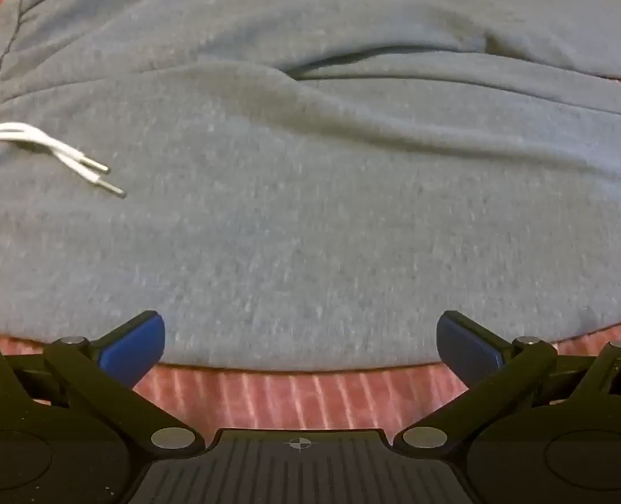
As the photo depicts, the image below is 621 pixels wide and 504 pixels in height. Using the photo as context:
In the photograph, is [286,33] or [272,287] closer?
[272,287]

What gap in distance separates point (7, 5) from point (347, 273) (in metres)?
0.441

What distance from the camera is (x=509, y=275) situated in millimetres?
253

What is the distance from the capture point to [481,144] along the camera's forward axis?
0.941ft

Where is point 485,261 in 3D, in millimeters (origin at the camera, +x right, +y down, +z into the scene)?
(112, 8, 257)

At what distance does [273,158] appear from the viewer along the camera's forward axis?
27.6 cm

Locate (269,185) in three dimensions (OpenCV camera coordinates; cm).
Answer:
(-2.6, -4.3, 26.9)

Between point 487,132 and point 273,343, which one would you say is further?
point 487,132

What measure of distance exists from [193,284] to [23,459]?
0.187 meters

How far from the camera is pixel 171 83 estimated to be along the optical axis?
28.2 cm

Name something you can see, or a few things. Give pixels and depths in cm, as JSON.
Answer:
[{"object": "white drawstring", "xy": [23, 132], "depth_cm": 24.9}]

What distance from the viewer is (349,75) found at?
12.08 inches

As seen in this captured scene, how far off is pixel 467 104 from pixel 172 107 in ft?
0.737

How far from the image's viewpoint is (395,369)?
23.0cm

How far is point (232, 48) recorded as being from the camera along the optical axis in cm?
29.3

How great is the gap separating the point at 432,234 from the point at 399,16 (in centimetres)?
19.3

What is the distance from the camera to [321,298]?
24.2 cm
